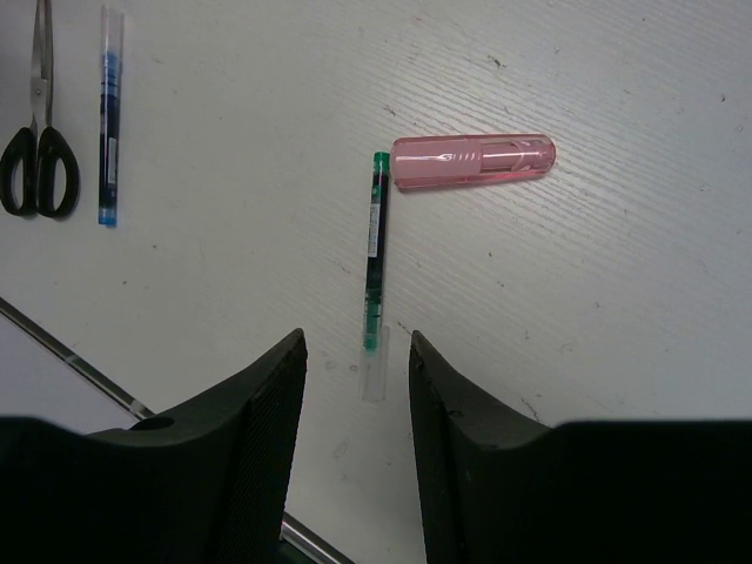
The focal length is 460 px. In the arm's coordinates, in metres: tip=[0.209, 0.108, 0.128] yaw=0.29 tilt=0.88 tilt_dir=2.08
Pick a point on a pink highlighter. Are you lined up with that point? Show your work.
Pink highlighter: at (455, 159)
Going straight down, the gripper lands at: (418, 311)
Error right in the image ≈ 0.021 m
Error up in the image ≈ 0.082 m
Image right, in the arm's axes = (cos(yaw), sin(yaw)) = (cos(0.29), sin(0.29)) = (0.958, 0.286)
Image up, in the arm's axes = (-sin(yaw), cos(yaw)) = (-0.286, 0.958)
Move = error right · image right + error up · image up = 0.021 · (0.958, 0.286) + 0.082 · (-0.286, 0.958) = (-0.003, 0.085) m
Goal = tip + move = (0.209, 0.108) + (-0.003, 0.085) = (0.206, 0.193) m
Distance to move = √((-0.003)² + 0.085²) = 0.085 m
Lined up (within 0.02 m)? 0.085 ≥ 0.02, so no
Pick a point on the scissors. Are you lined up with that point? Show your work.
Scissors: at (35, 158)
Going straight down, the gripper lands at: (418, 311)
Error right in the image ≈ -0.275 m
Error up in the image ≈ 0.102 m
Image right, in the arm's axes = (cos(yaw), sin(yaw)) = (cos(0.29), sin(0.29)) = (0.958, 0.286)
Image up, in the arm's axes = (-sin(yaw), cos(yaw)) = (-0.286, 0.958)
Move = error right · image right + error up · image up = -0.275 · (0.958, 0.286) + 0.102 · (-0.286, 0.958) = (-0.293, 0.019) m
Goal = tip + move = (0.209, 0.108) + (-0.293, 0.019) = (-0.084, 0.127) m
Distance to move = √((-0.293)² + 0.019²) = 0.294 m
Lined up (within 0.02 m)? 0.294 ≥ 0.02, so no
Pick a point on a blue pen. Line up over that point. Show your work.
Blue pen: at (111, 17)
Going straight down, the gripper lands at: (418, 311)
Error right in the image ≈ -0.208 m
Error up in the image ≈ 0.191 m
Image right, in the arm's axes = (cos(yaw), sin(yaw)) = (cos(0.29), sin(0.29)) = (0.958, 0.286)
Image up, in the arm's axes = (-sin(yaw), cos(yaw)) = (-0.286, 0.958)
Move = error right · image right + error up · image up = -0.208 · (0.958, 0.286) + 0.191 · (-0.286, 0.958) = (-0.254, 0.123) m
Goal = tip + move = (0.209, 0.108) + (-0.254, 0.123) = (-0.045, 0.231) m
Distance to move = √((-0.254)² + 0.123²) = 0.282 m
Lined up before moving (within 0.02 m)? 0.282 ≥ 0.02, so no
